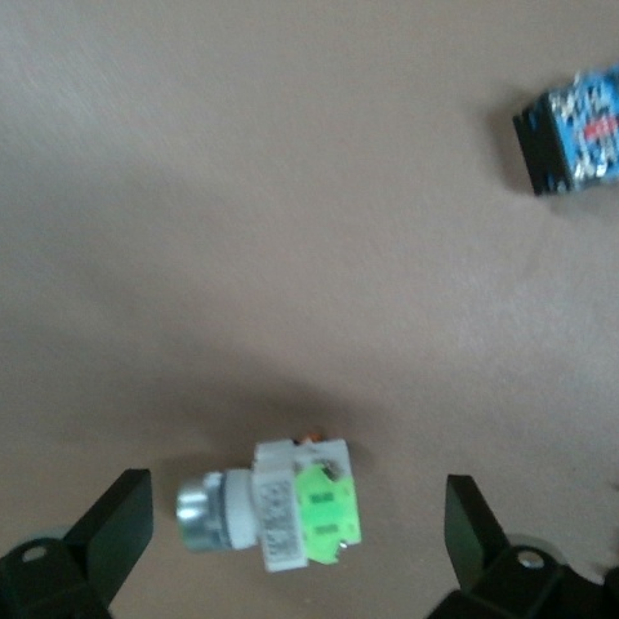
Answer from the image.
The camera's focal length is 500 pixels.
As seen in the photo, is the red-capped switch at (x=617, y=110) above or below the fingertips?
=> above
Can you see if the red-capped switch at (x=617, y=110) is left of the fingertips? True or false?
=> false
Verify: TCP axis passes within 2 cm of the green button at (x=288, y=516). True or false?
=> true
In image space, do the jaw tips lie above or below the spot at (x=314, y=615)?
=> above
